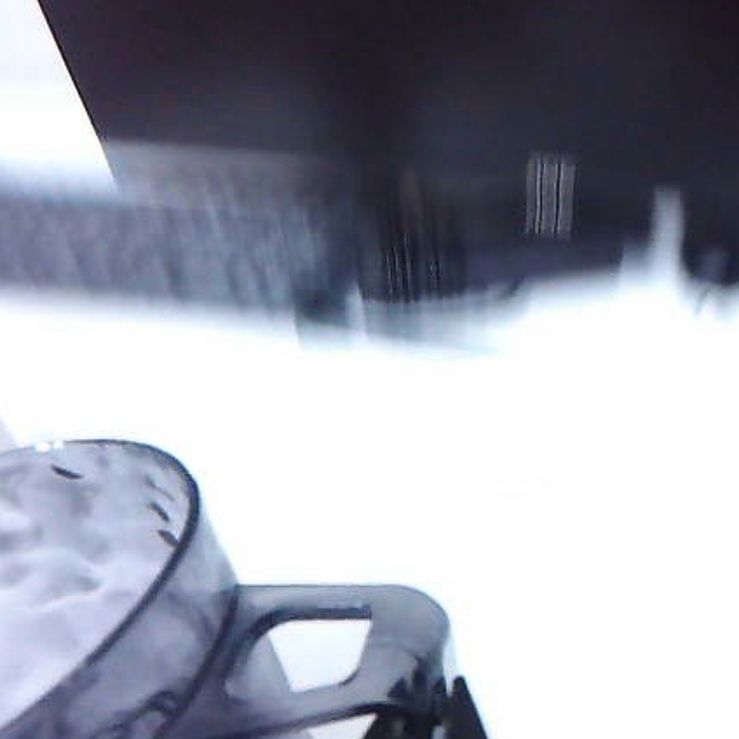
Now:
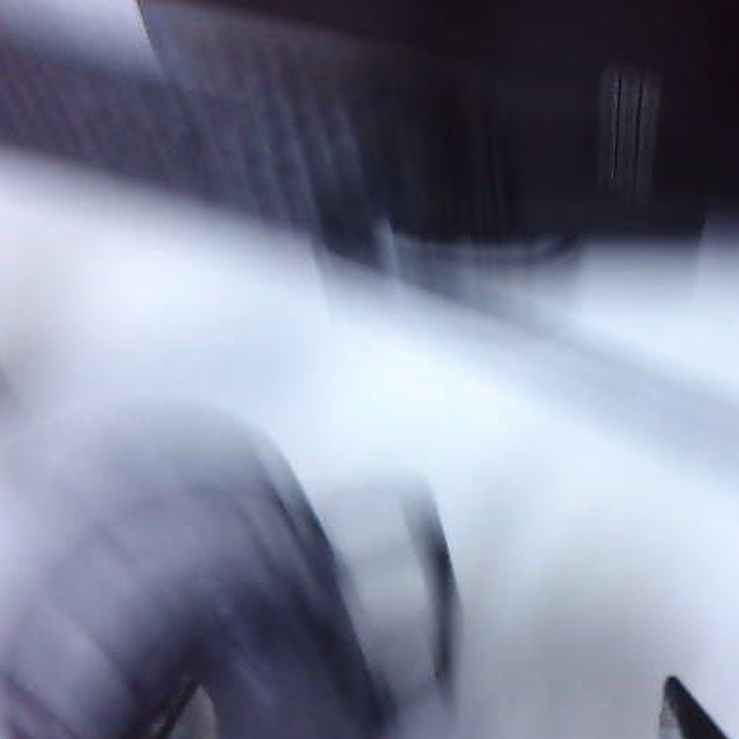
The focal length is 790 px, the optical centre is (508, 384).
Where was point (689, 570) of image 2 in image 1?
[663, 524]
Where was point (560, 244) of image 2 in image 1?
[508, 289]
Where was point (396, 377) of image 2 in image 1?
[391, 420]
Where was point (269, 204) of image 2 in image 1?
[253, 296]
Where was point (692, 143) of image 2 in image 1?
[602, 190]
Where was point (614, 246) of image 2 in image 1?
[551, 285]
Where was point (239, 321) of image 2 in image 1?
[243, 398]
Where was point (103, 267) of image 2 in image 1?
[110, 374]
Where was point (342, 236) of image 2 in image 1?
[321, 312]
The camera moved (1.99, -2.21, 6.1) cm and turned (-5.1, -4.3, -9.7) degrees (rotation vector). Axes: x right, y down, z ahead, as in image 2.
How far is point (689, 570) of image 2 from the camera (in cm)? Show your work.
In image 1: (663, 524)
Lens distortion: small
With the camera's turn undone = (663, 524) rotated by (5.1, 4.3, 9.7) degrees = (703, 484)
Disparity in y = 484 − 570 = -86 px
Pixels from centre = 484 − 384 = 100 px
Depth = (focal length × move down − pixels from centre × move ahead) / disparity = (790 × (-2.21) − 100 × 6.1) / (-86) = (-1745.9 − 610) / (-86) = -2355.9 / (-86) = 27.4 cm
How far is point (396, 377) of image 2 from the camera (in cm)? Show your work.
In image 1: (391, 420)
Lens distortion: small
With the camera's turn undone = (391, 420) rotated by (5.1, 4.3, 9.7) degrees = (452, 335)
Disparity in x = 452 − 396 = 56 px
Pixels from centre = 452 − 508 = -56 px
Depth = (focal length × move right − pixels from centre × move ahead) / disparity = (790 × 1.99 − (-56) × 6.1) / 56 = (1572.1 − (-341.6)) / 56 = 1913.7 / 56 = 34.2 cm
